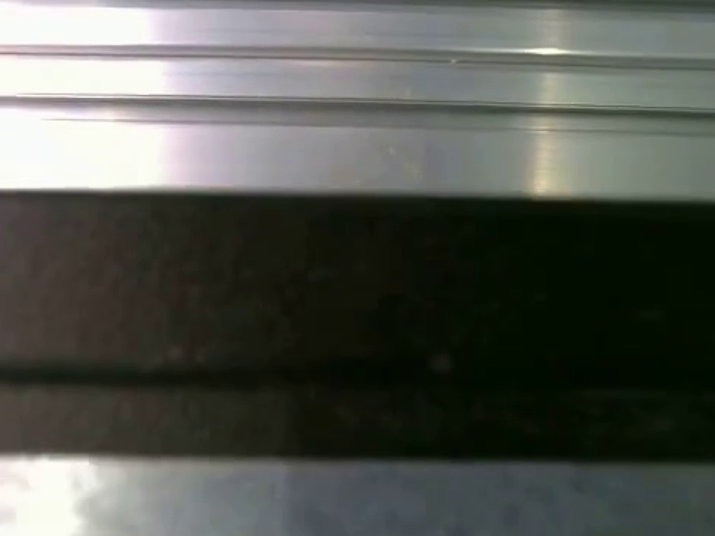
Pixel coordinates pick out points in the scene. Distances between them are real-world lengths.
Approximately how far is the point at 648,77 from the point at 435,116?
7.2cm

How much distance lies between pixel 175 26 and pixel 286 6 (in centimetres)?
3.7

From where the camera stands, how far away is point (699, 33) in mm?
201

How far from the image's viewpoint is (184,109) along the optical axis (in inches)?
7.84

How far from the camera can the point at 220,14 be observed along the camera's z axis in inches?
7.61

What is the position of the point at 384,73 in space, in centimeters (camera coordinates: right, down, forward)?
(0.9, -6.6, 20.1)

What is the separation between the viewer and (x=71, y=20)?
0.191 metres

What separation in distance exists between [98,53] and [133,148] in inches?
1.28

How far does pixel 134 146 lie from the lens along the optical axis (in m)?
0.200

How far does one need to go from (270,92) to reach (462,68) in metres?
0.065

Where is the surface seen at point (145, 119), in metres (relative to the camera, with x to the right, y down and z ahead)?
(-0.072, -0.050, 0.199)

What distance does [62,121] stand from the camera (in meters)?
0.197

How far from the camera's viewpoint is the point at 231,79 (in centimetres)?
19.8

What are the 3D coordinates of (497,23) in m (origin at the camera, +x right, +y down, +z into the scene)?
(0.046, -0.081, 0.198)

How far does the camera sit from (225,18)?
0.193 m

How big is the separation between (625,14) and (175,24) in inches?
5.84

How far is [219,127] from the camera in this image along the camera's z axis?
0.201 metres

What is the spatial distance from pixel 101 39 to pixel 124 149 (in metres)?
0.036
